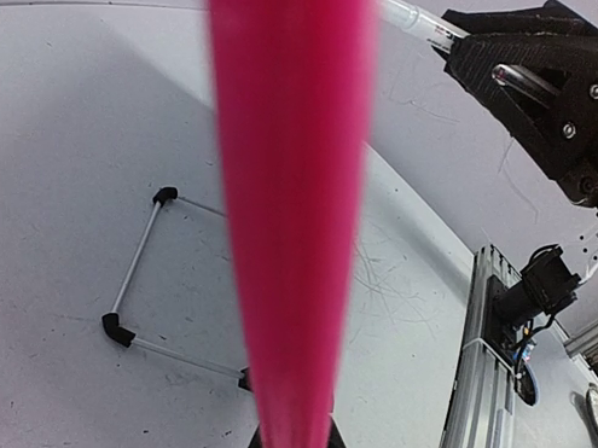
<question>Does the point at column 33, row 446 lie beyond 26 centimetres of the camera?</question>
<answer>no</answer>
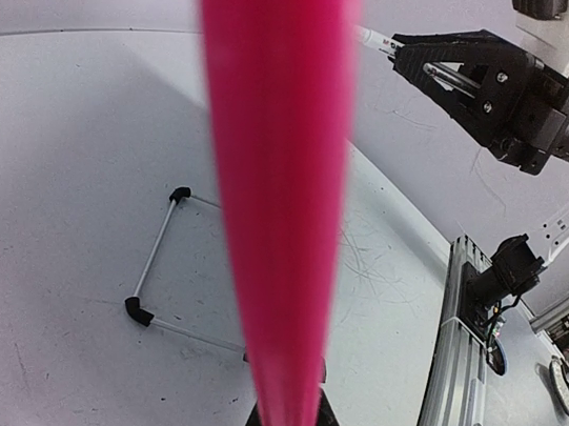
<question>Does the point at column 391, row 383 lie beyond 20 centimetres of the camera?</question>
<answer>yes</answer>
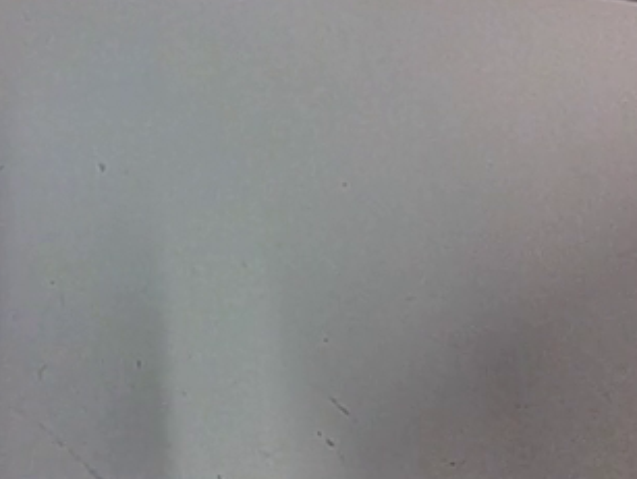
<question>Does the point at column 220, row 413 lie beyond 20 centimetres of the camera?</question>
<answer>yes</answer>
